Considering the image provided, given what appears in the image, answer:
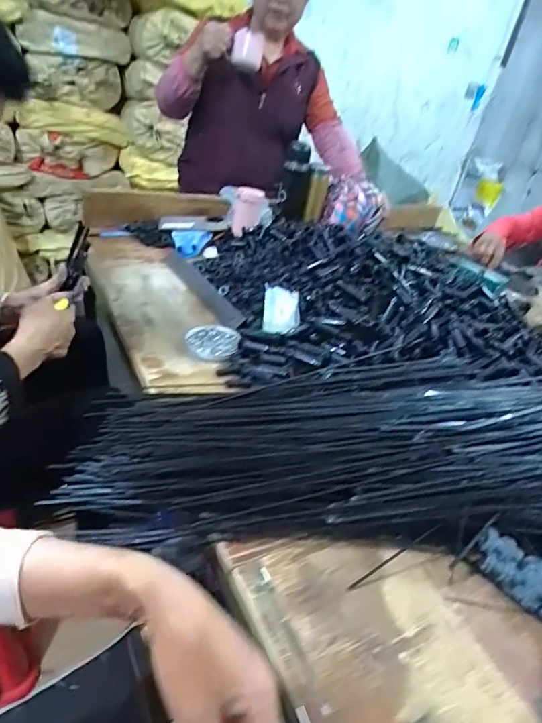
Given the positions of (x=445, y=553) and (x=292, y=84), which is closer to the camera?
(x=445, y=553)

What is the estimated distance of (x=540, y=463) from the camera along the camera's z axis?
507 millimetres

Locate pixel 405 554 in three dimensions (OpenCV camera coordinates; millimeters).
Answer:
(138, 199, 472)

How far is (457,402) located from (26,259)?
2.155 m

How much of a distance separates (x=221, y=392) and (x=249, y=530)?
0.728 feet

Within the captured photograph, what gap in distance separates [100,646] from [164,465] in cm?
76.8

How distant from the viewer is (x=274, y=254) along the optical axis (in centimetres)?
98.9

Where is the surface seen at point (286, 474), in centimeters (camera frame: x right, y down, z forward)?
(1.6, 11.7, 47.7)

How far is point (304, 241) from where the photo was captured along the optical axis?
97.5cm

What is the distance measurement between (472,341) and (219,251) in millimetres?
586

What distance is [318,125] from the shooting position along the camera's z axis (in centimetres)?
141.7

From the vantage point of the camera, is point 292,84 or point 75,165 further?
point 75,165

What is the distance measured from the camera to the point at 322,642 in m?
0.389

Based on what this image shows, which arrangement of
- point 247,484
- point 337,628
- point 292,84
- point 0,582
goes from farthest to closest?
point 292,84, point 247,484, point 337,628, point 0,582

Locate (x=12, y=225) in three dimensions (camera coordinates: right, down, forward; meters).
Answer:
(-1.132, -0.595, 2.015)

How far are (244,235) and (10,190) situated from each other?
1.522m

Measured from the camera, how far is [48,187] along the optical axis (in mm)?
2035

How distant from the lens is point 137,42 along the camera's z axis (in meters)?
1.734

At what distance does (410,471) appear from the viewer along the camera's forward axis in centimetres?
49.0

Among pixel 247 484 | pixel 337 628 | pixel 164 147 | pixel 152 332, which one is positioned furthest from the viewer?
pixel 164 147

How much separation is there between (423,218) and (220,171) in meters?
0.674

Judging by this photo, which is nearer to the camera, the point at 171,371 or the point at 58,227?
the point at 171,371

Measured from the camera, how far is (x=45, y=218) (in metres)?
2.078
